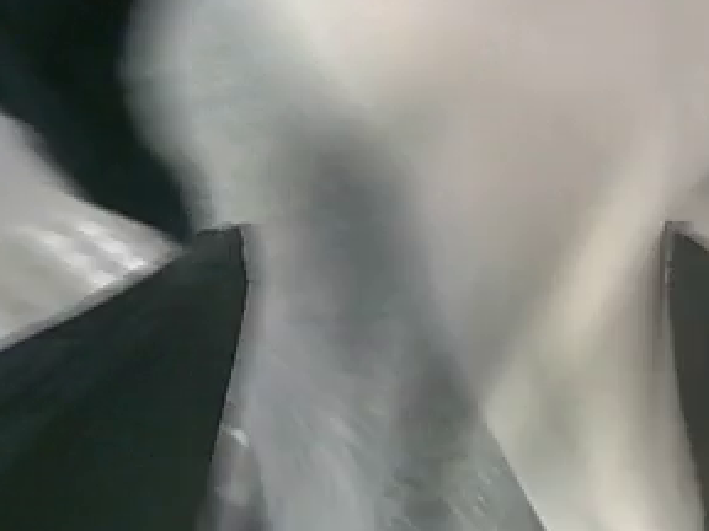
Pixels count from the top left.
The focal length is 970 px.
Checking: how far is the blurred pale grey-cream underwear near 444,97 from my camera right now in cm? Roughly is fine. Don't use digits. Seventeen centimetres
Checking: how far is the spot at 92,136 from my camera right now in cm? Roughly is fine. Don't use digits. Twenty-seven centimetres
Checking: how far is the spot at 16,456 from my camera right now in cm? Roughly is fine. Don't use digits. Eight centimetres
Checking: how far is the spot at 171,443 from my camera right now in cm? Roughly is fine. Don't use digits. Twelve centimetres
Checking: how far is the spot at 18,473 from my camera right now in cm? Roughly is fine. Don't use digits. Eight centimetres
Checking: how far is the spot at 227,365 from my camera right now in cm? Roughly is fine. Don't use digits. Fourteen centimetres
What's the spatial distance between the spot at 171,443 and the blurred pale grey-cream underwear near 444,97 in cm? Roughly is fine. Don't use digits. Eight centimetres
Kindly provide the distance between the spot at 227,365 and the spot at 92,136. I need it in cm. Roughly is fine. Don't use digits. Fifteen centimetres
